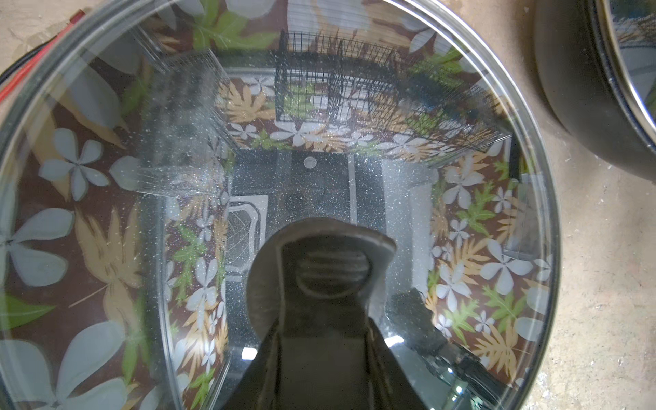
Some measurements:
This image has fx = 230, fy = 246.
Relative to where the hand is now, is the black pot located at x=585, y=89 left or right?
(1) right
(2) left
(1) right

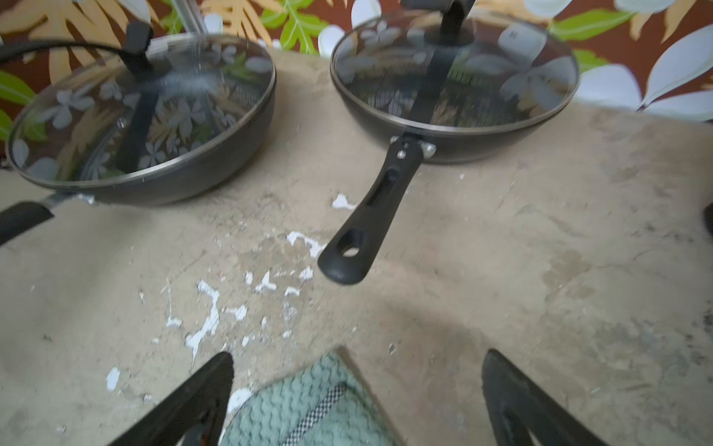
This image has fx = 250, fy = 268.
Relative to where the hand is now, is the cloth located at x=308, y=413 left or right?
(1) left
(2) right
(1) left

